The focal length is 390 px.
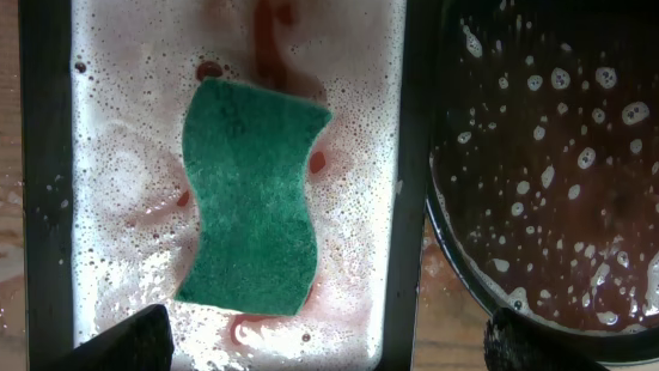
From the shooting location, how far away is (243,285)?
203mm

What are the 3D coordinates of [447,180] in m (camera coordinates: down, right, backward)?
(-0.003, 0.074, -0.243)

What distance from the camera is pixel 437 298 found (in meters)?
0.26

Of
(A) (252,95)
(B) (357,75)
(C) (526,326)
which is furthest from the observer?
(B) (357,75)

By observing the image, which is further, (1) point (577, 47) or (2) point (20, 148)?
(1) point (577, 47)

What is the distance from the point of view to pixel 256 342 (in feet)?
0.74

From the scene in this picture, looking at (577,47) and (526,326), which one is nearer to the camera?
(526,326)

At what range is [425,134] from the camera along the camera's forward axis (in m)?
0.23

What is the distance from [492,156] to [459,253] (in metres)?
0.07

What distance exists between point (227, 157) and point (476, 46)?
16.3 centimetres

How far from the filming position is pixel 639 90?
0.27 m

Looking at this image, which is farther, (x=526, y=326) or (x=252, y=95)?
(x=252, y=95)

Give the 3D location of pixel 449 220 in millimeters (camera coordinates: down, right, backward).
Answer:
(22, 76, -245)

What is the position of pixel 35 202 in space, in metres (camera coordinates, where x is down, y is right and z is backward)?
(0.009, -0.149, -0.194)

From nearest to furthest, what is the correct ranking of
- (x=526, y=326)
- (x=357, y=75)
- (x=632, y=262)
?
(x=526, y=326) → (x=357, y=75) → (x=632, y=262)

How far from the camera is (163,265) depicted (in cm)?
21.1

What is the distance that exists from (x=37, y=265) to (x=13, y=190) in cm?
4.0

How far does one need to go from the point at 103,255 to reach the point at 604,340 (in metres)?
0.34

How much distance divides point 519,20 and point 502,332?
22.0 cm

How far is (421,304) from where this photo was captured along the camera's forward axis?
0.845ft

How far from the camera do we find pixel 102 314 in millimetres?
208

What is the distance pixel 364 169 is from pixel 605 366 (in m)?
0.24

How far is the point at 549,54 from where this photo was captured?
24.8 cm
